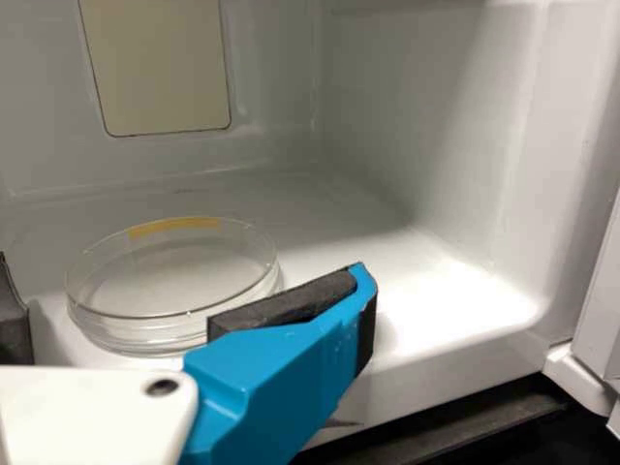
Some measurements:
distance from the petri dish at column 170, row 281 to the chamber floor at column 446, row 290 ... 15 centimeters
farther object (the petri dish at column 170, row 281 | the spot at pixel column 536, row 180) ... the petri dish at column 170, row 281
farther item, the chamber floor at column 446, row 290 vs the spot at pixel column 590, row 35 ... the chamber floor at column 446, row 290
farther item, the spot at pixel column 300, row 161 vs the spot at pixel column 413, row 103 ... the spot at pixel column 300, row 161
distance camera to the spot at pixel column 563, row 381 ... 21 centimeters
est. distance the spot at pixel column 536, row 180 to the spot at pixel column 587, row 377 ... 9 centimeters
